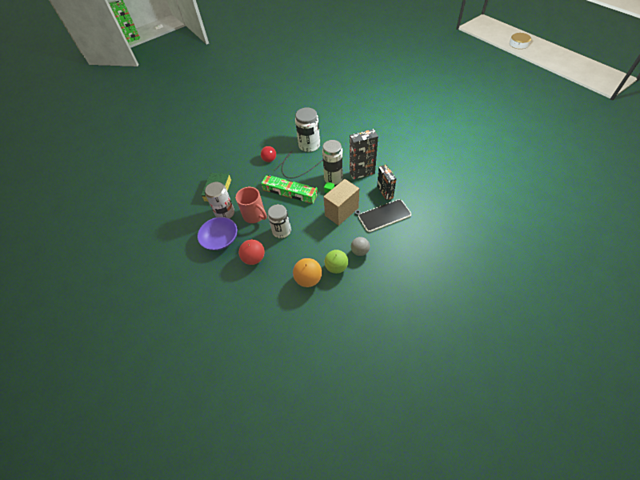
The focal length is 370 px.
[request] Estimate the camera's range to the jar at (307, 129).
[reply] around 1.300 m
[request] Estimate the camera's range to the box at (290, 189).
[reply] around 1.244 m
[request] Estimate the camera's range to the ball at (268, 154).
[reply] around 1.331 m
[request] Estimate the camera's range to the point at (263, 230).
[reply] around 1.200 m
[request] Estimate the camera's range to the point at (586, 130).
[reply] around 1.368 m
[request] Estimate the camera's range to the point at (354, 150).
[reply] around 1.190 m
